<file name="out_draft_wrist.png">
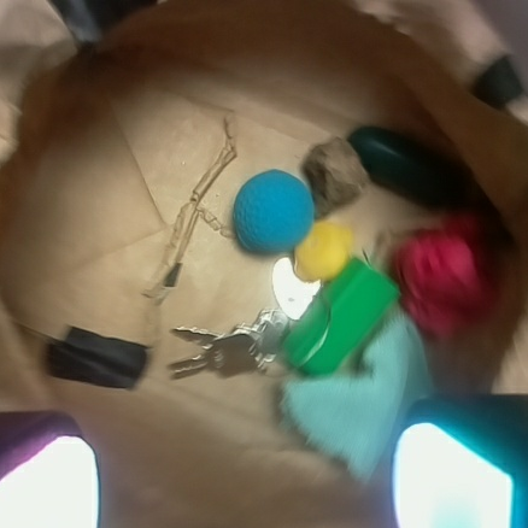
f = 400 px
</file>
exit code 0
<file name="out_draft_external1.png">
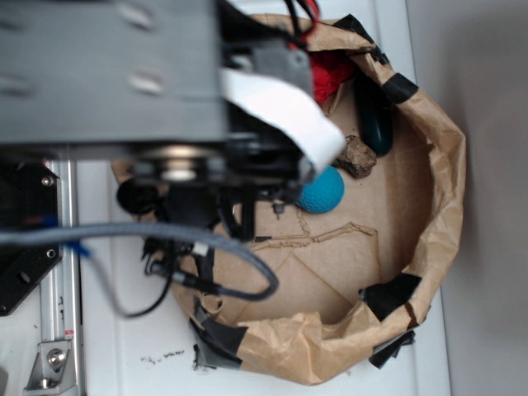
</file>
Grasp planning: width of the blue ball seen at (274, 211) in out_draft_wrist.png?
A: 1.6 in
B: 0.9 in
A
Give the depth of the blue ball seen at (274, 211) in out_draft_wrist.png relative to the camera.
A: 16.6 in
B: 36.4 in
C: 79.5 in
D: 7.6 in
D
